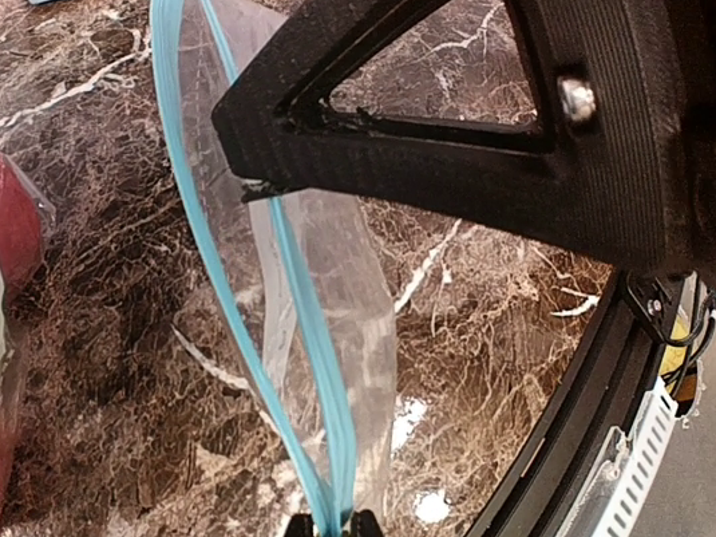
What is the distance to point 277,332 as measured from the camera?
213mm

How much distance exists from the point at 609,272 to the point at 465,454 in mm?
195

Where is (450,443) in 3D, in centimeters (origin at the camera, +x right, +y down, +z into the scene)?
(4.9, 9.1, 22.5)

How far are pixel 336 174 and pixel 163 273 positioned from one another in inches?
5.92

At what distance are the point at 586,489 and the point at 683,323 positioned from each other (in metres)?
0.198

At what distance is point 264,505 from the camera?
0.182 m

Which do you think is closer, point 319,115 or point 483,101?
point 319,115

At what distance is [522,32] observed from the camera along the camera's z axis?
0.060m

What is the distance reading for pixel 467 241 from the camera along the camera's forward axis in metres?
0.277

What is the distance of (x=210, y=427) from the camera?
0.187 m

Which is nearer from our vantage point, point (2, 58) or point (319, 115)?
point (319, 115)

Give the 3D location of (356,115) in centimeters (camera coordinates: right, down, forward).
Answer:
(0.0, -2.9, 8.3)

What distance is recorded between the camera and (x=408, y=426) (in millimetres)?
221

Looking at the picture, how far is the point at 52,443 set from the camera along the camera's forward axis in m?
0.157

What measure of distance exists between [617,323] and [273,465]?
0.266 m

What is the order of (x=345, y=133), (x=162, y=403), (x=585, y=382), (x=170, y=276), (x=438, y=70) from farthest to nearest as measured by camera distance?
(x=438, y=70), (x=585, y=382), (x=170, y=276), (x=162, y=403), (x=345, y=133)

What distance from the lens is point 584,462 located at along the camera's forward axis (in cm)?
25.3

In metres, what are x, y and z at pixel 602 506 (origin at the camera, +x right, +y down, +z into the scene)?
(0.165, 0.154, 0.246)

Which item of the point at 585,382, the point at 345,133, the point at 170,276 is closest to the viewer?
the point at 345,133

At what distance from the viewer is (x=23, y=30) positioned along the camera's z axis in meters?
0.216

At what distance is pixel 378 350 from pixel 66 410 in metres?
0.152

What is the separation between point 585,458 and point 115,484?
26.9cm

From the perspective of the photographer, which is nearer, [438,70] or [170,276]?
[170,276]
